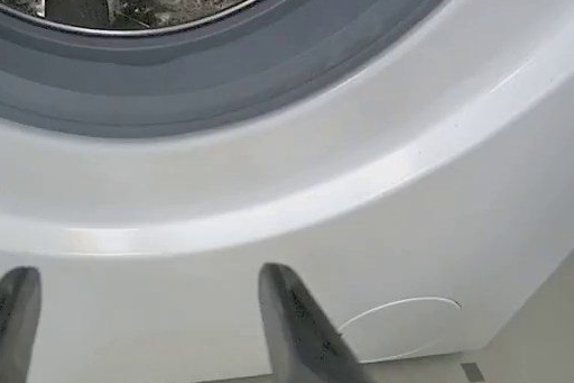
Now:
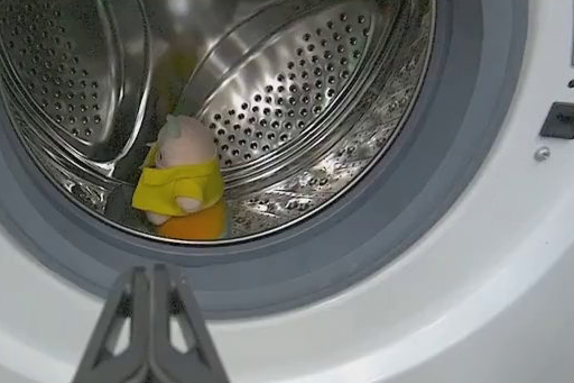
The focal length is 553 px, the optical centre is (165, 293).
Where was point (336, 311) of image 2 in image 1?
[348, 97]
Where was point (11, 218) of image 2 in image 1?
out of view
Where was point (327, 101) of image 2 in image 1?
out of view
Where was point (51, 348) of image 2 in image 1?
out of view
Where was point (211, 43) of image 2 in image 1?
out of view
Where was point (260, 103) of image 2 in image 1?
out of view
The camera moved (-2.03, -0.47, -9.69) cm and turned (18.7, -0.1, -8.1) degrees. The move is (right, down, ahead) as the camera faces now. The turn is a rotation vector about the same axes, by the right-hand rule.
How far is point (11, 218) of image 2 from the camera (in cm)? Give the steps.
Match in image 1: out of view, so can't triangulate
Depth by eye ~ 38.0 cm
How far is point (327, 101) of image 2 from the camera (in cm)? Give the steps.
Match in image 1: out of view, so can't triangulate
Depth by eye ~ 69.0 cm
